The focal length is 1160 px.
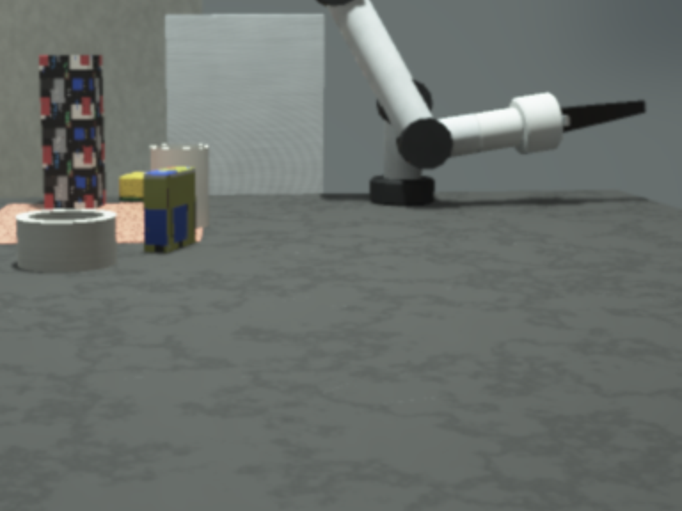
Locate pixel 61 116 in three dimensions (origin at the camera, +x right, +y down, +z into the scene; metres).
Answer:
(-0.366, -0.183, 1.503)

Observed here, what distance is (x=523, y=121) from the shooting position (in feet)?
5.177

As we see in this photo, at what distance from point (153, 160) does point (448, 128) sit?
415mm

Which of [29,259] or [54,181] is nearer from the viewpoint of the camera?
[29,259]

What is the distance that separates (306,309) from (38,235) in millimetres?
304

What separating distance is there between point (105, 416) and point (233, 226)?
756 millimetres

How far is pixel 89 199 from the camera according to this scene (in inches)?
59.79

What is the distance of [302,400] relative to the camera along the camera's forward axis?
2.272 feet

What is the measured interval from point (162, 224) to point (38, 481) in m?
0.660

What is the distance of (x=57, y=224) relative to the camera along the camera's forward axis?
3.549 ft

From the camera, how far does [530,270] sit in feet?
3.689

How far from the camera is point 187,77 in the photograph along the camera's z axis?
256.4 cm

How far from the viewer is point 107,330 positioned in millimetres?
858

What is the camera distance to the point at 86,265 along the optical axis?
109.7 cm

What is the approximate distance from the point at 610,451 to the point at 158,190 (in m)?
0.681

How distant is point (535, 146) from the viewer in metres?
1.583

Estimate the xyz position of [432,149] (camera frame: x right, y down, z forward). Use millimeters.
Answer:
(118, -138, 1543)

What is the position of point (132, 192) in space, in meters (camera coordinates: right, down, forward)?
(-0.293, -0.089, 1.622)

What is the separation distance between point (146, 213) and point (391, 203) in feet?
1.570
